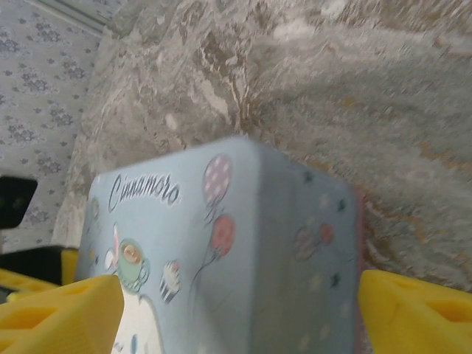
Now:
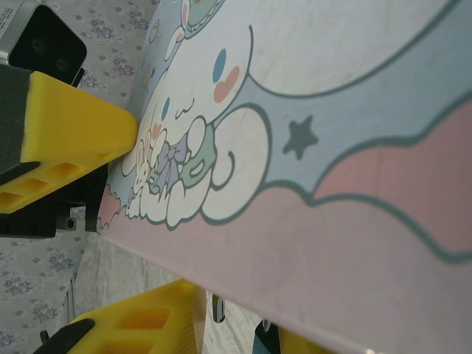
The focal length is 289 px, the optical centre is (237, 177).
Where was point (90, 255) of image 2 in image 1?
hidden
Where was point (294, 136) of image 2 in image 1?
out of view
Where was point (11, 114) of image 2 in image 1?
out of view
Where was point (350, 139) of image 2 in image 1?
out of view
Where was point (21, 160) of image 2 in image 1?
out of view
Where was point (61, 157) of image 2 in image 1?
out of view
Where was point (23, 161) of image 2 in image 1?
out of view
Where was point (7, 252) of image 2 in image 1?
out of view
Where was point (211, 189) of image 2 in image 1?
out of view
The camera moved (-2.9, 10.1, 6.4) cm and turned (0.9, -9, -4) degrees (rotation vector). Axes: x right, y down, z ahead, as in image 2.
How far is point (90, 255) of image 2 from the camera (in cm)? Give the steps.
Same point in image 1: hidden, so can't triangulate
Depth by eye ≈ 53.0 cm
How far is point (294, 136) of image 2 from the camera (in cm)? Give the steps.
Same point in image 1: out of view, so can't triangulate
Depth by eye ≈ 3.8 cm
